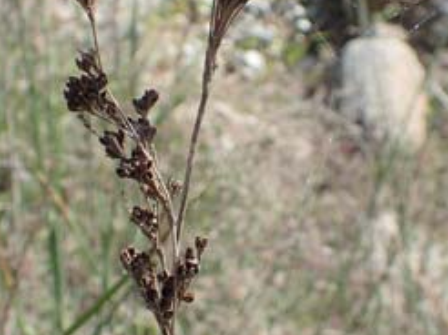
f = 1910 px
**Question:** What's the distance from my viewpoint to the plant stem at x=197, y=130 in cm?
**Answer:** The camera's distance to the plant stem at x=197, y=130 comes out to 35.4 centimetres.

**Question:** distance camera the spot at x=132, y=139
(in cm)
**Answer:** The spot at x=132, y=139 lies at roughly 37.1 centimetres from the camera.

